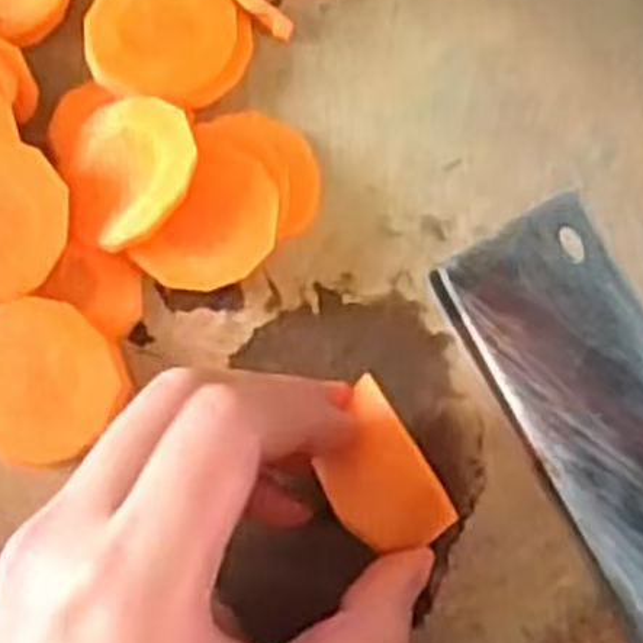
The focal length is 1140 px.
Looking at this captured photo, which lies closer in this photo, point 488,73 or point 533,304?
point 533,304

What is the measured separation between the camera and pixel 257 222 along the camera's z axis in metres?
0.338

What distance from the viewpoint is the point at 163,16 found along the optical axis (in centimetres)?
36.4

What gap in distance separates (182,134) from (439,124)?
0.278 feet

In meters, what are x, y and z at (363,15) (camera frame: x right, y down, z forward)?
(0.014, -0.102, 0.375)

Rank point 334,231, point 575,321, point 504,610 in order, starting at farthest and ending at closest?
point 334,231
point 504,610
point 575,321

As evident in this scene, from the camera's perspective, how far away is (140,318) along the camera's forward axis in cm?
34.9

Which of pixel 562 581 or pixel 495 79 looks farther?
pixel 495 79

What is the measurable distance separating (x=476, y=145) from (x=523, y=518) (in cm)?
11.9

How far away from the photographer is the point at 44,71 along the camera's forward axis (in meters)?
0.373

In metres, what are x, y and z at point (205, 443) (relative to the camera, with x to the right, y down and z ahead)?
(-0.026, 0.027, 0.253)

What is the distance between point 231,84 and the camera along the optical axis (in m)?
0.365

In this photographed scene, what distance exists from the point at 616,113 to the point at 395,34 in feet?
0.252

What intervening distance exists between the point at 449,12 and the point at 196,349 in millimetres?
139

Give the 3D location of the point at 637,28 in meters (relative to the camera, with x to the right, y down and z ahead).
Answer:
(0.104, -0.097, 0.368)

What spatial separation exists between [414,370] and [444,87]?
9.6 cm

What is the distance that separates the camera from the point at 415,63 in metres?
0.371

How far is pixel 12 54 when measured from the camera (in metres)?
0.353

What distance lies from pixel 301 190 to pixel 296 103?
32 mm

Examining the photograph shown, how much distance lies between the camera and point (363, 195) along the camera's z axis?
0.359m

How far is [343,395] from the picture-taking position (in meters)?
0.308

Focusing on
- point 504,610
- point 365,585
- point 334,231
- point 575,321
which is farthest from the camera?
point 334,231
